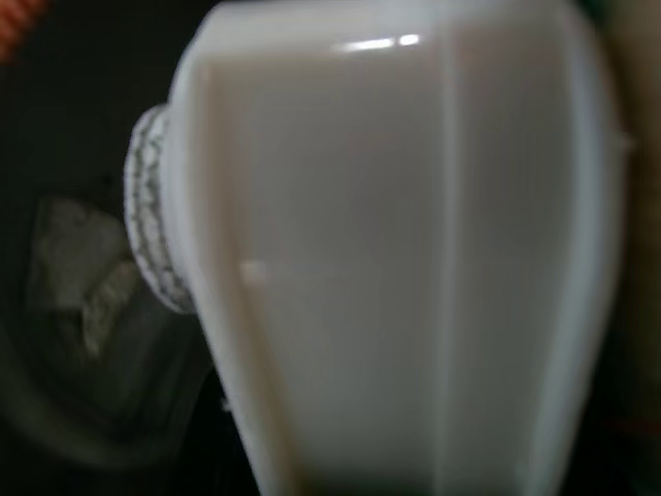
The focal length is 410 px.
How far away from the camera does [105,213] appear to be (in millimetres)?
86

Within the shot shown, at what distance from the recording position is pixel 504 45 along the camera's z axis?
35mm

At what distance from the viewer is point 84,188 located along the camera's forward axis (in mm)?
85

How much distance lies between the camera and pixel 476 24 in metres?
0.03

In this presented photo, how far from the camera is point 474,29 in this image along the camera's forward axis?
0.111 ft
